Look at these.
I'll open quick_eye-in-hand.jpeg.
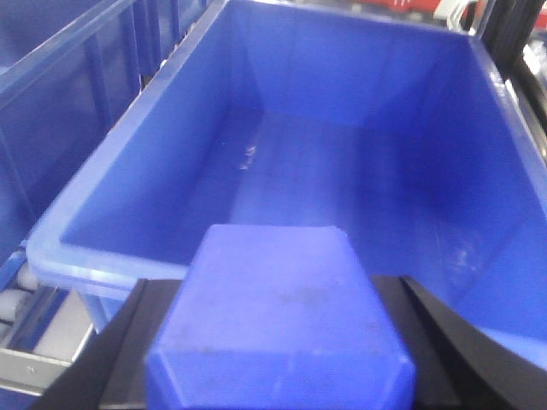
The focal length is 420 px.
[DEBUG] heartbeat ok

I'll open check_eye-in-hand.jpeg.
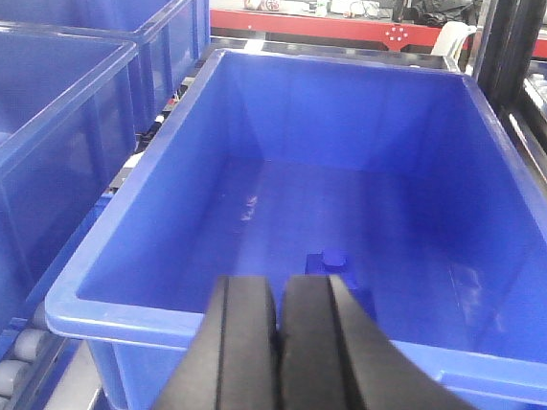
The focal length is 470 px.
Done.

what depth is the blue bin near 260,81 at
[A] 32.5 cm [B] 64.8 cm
[B] 64.8 cm
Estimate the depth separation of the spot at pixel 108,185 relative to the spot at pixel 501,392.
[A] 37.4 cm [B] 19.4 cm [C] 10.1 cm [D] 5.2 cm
[A] 37.4 cm
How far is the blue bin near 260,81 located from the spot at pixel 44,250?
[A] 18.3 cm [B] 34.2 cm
[B] 34.2 cm
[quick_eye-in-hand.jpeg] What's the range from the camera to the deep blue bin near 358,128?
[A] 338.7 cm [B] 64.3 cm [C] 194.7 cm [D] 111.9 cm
[B] 64.3 cm
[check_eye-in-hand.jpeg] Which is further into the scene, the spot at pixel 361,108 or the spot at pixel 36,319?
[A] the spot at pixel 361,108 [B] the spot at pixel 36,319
[A] the spot at pixel 361,108
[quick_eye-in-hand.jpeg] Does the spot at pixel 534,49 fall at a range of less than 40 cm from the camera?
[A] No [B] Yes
[A] No
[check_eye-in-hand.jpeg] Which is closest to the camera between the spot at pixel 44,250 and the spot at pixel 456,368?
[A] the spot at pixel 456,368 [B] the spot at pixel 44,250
[A] the spot at pixel 456,368
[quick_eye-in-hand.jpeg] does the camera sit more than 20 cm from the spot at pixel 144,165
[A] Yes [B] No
[A] Yes
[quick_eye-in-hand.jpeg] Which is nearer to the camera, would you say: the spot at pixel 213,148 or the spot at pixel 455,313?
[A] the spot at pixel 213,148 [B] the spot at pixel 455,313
[B] the spot at pixel 455,313
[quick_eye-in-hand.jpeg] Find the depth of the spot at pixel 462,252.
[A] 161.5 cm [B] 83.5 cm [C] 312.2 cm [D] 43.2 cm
[D] 43.2 cm
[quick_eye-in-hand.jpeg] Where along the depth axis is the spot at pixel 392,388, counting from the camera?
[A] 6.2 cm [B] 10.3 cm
[A] 6.2 cm
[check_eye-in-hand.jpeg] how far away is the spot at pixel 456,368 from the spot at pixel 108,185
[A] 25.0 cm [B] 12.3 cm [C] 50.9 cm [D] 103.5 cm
[C] 50.9 cm
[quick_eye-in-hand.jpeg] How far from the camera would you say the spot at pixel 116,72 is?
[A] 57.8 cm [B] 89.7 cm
[A] 57.8 cm
